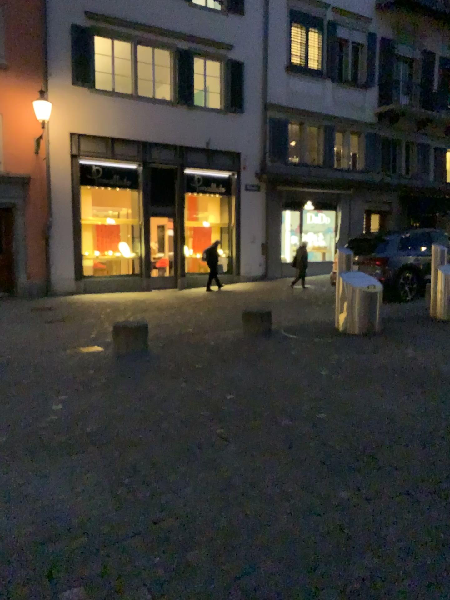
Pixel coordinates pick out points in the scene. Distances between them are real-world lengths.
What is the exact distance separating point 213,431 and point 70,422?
1186 millimetres

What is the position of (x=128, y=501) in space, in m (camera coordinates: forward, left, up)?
(2.68, 0.51, -1.11)

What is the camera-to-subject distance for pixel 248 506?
259 centimetres

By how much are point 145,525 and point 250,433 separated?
4.52 ft

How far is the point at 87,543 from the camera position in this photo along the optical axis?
2289mm

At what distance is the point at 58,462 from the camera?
3234mm

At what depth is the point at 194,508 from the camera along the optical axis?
8.46 ft

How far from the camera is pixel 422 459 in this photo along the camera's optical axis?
10.2ft

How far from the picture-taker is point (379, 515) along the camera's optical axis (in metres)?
2.47

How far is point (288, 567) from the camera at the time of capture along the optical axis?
208cm

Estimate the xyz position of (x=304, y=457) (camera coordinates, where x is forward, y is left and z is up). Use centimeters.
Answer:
(321, -52, -105)

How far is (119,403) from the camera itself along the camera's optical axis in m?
4.54

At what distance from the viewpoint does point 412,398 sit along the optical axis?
431 centimetres

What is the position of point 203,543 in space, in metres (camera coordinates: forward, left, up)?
(2.27, 0.09, -1.13)

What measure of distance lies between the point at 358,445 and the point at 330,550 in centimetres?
127
